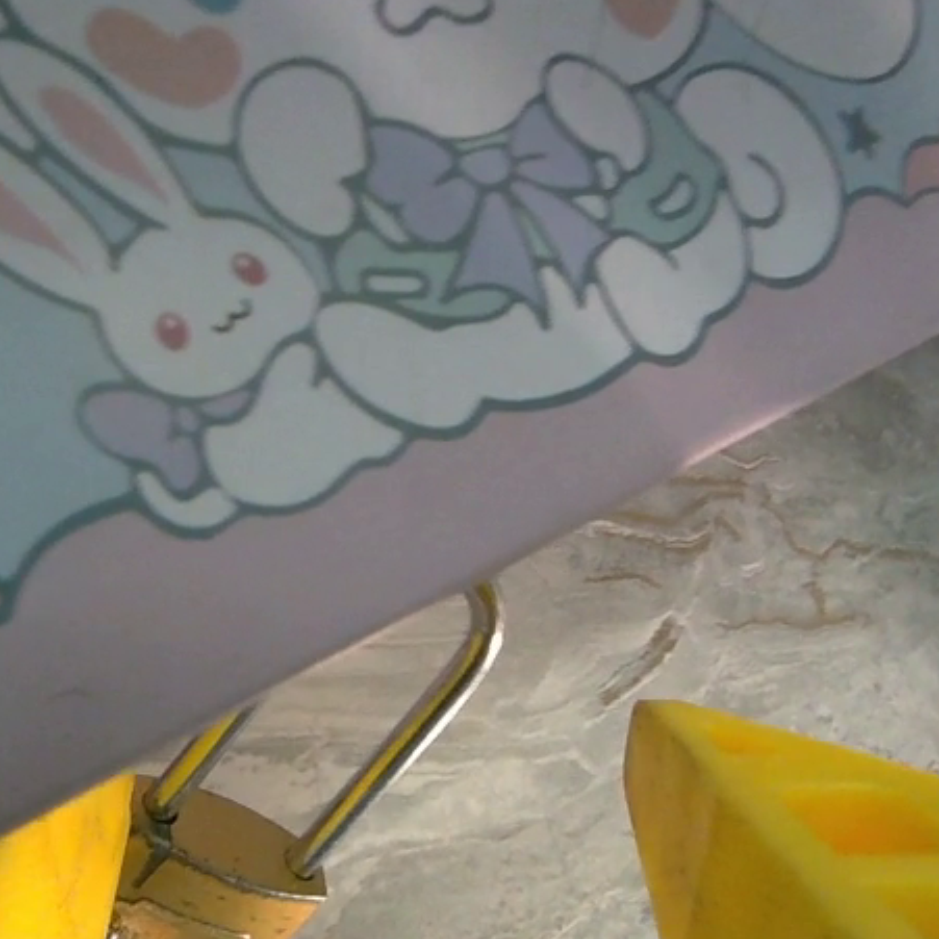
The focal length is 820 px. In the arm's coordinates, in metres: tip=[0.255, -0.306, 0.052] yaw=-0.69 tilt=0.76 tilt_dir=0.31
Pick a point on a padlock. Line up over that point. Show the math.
Padlock: pixel (234, 863)
Going straight down, the gripper lands at: (269, 707)
Offset right in the image ~ -0.011 m
Offset up in the image ~ -0.015 m
Image right, in the arm's axes = (cos(yaw), sin(yaw)) = (cos(-0.69), sin(-0.69)) = (0.771, -0.637)
Image up, in the arm's axes = (-sin(yaw), cos(yaw)) = (0.637, 0.771)
Move = offset right * image right + offset up * image up = -0.011 * (0.771, -0.637) + (-0.015) * (0.637, 0.771) = (-0.018, -0.005) m
Goal = tip + move = (0.255, -0.306) + (-0.018, -0.005) = (0.237, -0.311) m
Length of the move = sqrt((-0.018)**2 + (-0.005)**2) = 0.019 m
Lined up already (within 0.02 m)? 0.019 < 0.02, so yes
